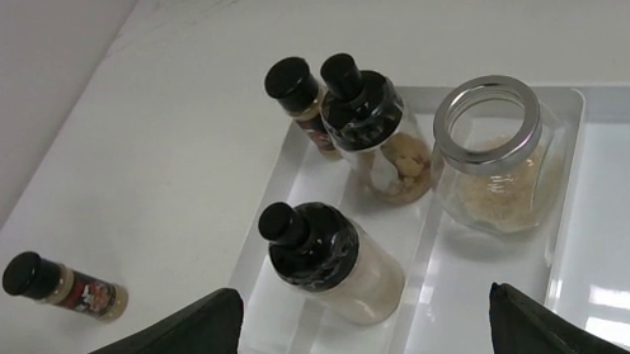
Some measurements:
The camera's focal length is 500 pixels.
- the slim brown spice bottle near column 47, row 282 width, estimated: 3.4 cm
- nearer to lens (the white divided tray / the slim brown spice bottle near column 47, row 282): the white divided tray
